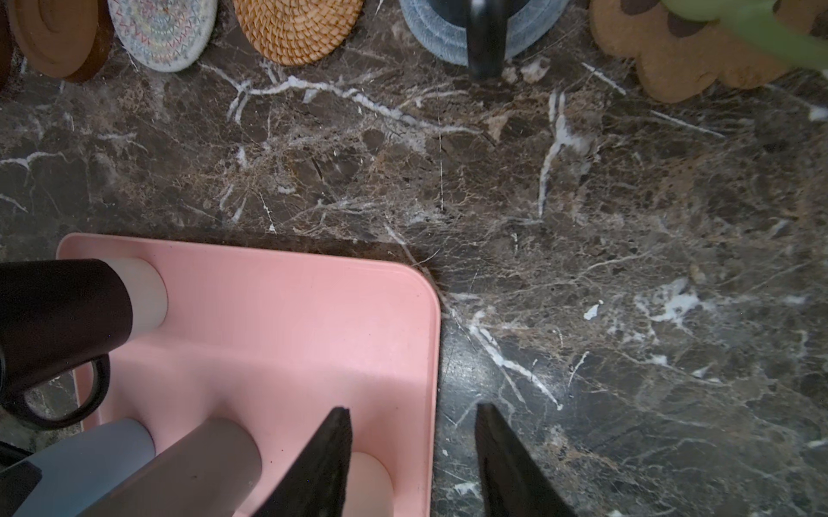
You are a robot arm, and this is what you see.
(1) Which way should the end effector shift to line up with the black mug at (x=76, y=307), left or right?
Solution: That's left.
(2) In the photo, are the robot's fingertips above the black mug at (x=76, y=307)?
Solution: No.
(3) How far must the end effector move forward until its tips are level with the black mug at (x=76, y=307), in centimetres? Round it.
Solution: That'd be 11 centimetres.
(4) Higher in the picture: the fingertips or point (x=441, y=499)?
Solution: The fingertips are higher in the picture.
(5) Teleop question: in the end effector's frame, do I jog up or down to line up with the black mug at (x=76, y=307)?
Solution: Shift down.
